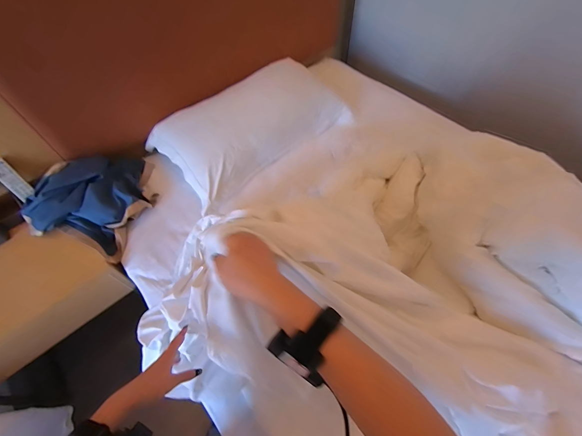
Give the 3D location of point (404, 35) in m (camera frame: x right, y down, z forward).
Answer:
(0.658, -1.058, 1.622)

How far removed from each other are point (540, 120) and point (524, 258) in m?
1.275

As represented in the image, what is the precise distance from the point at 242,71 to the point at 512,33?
1.332 meters

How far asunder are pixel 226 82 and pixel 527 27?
1.448 metres

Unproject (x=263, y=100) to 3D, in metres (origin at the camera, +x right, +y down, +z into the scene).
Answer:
(-0.107, -0.461, 1.098)

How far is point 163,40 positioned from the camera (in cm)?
96.5

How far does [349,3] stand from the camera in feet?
4.909

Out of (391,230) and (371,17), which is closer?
(391,230)

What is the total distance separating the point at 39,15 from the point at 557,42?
1.927 metres

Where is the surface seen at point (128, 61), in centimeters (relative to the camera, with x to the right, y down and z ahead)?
(-51.0, -49.1, 88.0)

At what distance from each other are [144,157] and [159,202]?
0.242m

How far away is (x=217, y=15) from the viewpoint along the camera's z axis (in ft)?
3.677

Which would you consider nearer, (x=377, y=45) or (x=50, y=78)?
(x=50, y=78)

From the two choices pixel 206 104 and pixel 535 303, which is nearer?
pixel 535 303

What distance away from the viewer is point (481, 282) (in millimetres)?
622

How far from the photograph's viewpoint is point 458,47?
60.05 inches

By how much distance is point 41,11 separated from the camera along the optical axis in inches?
23.90

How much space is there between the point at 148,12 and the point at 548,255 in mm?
1236

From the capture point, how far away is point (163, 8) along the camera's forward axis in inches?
35.78

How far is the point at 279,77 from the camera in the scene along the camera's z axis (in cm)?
117.4

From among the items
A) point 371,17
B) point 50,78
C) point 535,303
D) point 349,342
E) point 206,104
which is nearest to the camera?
point 349,342

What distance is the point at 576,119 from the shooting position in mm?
1318

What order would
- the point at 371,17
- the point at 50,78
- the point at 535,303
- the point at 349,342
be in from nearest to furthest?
the point at 349,342
the point at 535,303
the point at 50,78
the point at 371,17
